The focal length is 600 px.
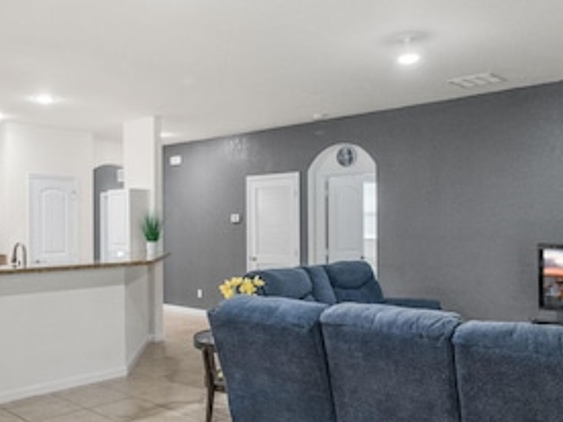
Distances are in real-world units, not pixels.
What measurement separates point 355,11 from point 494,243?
343cm

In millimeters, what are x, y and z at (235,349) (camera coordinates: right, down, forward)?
(-262, 748, 3187)

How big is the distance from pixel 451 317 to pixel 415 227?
4.33m

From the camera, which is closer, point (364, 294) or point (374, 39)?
point (374, 39)

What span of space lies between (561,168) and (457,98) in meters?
1.26

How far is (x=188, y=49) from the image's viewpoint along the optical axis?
433 centimetres

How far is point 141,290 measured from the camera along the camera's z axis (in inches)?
237

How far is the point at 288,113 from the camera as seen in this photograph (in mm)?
6964

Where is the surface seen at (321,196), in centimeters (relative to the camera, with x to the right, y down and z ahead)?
(47, -18, 786)

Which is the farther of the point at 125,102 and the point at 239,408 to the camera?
the point at 125,102

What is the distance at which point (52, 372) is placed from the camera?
4.59m

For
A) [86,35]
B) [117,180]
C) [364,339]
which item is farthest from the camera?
[117,180]

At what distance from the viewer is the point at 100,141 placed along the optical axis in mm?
9018

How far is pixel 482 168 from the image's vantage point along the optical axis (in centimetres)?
633

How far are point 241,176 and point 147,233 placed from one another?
219cm

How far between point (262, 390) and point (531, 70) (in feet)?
12.4

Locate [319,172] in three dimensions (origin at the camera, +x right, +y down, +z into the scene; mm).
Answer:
(446, -501, 7853)

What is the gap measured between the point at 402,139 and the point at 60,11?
172 inches

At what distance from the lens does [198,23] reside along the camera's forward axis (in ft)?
12.4

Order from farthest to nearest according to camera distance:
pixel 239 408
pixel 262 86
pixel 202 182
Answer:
pixel 202 182, pixel 262 86, pixel 239 408

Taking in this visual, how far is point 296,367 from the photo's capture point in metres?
2.95

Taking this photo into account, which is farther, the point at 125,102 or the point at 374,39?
the point at 125,102

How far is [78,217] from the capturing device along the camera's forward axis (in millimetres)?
7668
